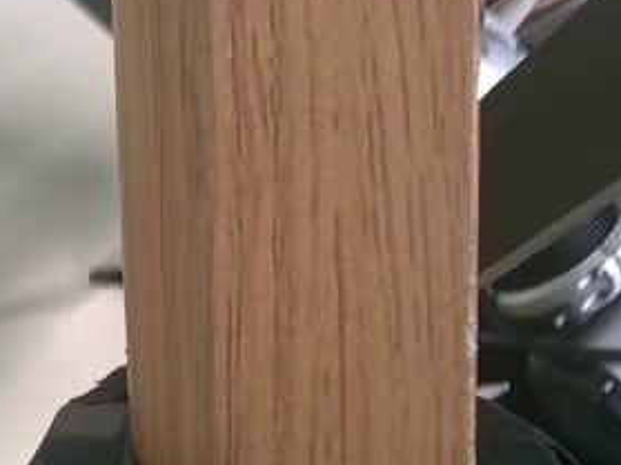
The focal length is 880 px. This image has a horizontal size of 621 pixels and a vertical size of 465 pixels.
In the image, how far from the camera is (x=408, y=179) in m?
0.076

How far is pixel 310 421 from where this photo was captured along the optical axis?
0.071 meters

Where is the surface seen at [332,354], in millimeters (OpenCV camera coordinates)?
(2, 10, 72)

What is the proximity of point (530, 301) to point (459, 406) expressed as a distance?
0.257 metres

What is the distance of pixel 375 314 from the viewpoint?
74mm

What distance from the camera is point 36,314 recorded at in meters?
0.314

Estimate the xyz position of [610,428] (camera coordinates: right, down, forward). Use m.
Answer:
(0.109, 0.073, 0.335)

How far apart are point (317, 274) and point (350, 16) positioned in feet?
0.072

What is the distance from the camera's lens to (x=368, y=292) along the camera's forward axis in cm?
7.4

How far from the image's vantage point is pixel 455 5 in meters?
0.079

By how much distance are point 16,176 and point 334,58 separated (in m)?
0.292

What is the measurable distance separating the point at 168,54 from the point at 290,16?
0.43 inches

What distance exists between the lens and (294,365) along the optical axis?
7.2cm

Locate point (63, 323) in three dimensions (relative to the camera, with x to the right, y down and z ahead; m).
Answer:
(-0.094, 0.035, 0.326)

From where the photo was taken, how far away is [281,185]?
0.075 metres

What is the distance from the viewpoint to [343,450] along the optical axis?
2.81 inches
